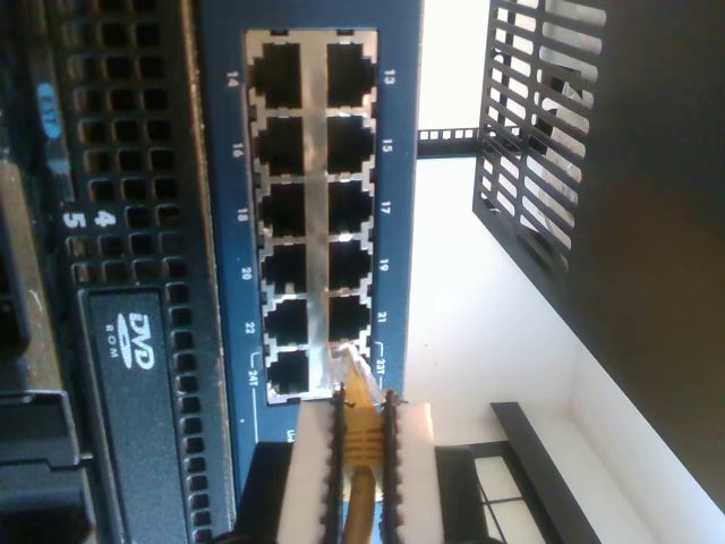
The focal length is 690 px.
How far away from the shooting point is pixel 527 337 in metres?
4.066

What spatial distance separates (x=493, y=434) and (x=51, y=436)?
4365mm

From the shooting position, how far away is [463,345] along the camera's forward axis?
3.939 meters

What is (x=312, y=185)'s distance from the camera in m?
0.148

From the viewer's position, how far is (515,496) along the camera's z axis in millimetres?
3988

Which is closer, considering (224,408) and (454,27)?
(224,408)

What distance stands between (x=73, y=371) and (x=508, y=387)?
4290mm

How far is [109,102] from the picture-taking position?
4.85 inches

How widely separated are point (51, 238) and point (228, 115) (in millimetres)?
41

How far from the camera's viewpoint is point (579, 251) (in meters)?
0.419

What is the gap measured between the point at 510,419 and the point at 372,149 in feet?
14.840

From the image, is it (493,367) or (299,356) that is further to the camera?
(493,367)

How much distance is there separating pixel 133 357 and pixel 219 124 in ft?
0.173

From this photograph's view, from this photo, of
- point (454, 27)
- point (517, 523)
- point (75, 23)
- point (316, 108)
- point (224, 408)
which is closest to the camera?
point (75, 23)

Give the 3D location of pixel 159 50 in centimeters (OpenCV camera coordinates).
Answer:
(-3.7, -3.9, 12.3)

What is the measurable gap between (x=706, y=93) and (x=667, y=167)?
4.1cm

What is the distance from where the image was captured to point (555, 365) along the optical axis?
431.5cm

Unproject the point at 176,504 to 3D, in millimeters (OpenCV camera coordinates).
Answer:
(-47, 57, 168)

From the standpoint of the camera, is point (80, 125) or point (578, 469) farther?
point (578, 469)

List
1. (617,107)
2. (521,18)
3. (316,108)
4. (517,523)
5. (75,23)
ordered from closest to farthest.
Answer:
1. (75,23)
2. (316,108)
3. (617,107)
4. (521,18)
5. (517,523)

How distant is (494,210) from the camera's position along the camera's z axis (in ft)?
1.879

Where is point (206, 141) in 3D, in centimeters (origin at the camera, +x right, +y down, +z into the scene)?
(-3.3, -2.6, 13.8)

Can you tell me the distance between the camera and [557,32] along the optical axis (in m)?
0.426
